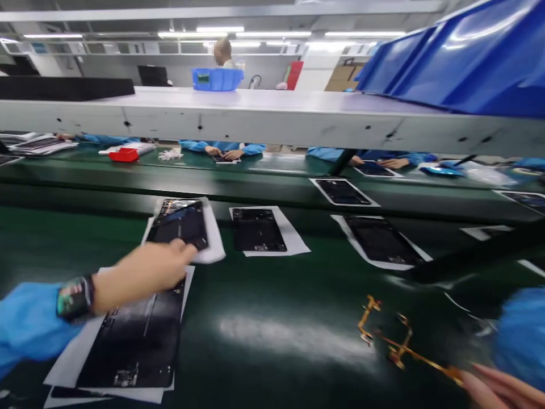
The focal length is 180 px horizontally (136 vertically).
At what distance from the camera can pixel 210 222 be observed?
1.167 ft

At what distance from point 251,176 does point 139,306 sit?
774mm

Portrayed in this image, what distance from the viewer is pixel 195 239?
30.2cm

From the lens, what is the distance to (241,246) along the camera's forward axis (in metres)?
0.524

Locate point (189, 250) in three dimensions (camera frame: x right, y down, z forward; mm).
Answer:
(-123, 95, 243)

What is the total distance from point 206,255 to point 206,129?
9.61 inches

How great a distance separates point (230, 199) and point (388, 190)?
747mm

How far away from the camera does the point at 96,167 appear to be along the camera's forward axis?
0.677 metres

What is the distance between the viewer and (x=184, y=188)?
0.703 meters

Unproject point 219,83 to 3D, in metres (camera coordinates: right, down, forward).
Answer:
(-0.152, -0.466, 0.500)

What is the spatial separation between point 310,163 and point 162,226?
3.623 ft

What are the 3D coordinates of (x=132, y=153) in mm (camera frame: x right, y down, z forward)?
(-761, -387, 802)

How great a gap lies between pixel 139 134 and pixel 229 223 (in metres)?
0.451

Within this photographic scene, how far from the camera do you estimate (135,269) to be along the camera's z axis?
169 millimetres

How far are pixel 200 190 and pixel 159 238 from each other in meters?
0.426

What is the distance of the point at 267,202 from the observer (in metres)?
0.752

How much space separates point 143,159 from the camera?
2.819ft

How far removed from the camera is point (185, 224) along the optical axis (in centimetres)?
36.4
